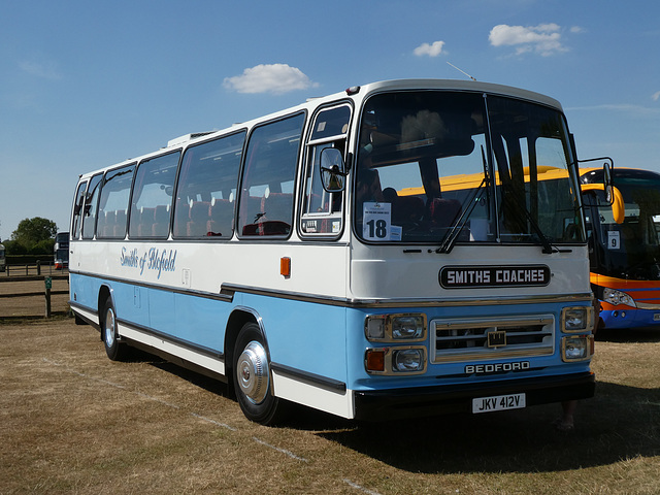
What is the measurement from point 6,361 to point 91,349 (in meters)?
1.81

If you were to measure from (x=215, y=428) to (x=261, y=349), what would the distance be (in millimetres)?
884

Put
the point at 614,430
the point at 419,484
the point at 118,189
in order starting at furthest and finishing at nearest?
the point at 118,189 > the point at 614,430 > the point at 419,484

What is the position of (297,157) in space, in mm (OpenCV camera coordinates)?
(-293, -815, 6871)

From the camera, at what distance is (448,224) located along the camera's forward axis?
6.04 metres

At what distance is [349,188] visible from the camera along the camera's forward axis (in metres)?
5.87

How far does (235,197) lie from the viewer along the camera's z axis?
26.5 feet

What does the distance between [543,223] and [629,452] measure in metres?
2.01

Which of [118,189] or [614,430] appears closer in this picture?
[614,430]

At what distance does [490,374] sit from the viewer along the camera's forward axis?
6.10 metres

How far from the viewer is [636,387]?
9.08 meters

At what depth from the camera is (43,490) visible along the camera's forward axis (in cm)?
556

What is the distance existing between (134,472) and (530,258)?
3.64 m

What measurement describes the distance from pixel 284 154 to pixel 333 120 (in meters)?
0.97

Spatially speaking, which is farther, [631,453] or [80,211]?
[80,211]

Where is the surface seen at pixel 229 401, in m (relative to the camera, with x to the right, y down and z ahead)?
(-1.15, 1.76, 8.71)

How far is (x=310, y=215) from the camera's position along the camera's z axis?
21.3 feet

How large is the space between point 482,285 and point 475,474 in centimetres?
146

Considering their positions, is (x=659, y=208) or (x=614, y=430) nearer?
(x=614, y=430)

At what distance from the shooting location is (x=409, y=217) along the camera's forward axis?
19.5ft

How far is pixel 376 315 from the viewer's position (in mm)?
5727

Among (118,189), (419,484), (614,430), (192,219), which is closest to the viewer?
(419,484)

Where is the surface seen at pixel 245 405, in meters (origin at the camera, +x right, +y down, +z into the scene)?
(-0.84, 1.59, 7.64)
